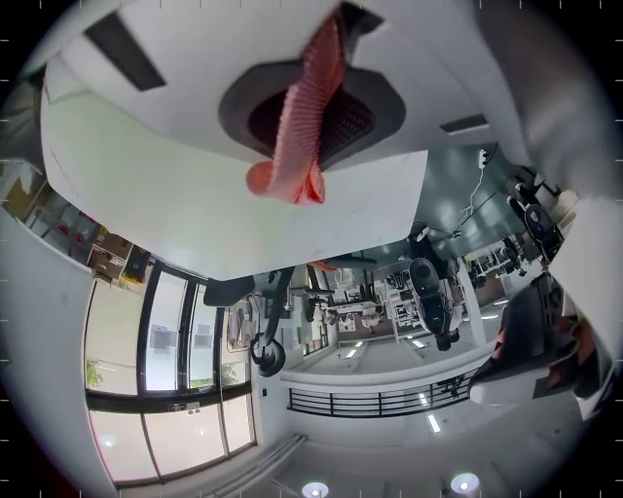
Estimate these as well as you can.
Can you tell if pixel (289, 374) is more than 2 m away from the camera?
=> Yes
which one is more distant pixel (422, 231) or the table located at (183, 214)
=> pixel (422, 231)
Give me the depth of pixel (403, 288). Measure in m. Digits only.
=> 3.25
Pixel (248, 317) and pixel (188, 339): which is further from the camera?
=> pixel (248, 317)
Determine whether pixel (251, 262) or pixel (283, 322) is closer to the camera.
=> pixel (251, 262)
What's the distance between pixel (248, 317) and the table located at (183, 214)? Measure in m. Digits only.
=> 4.13
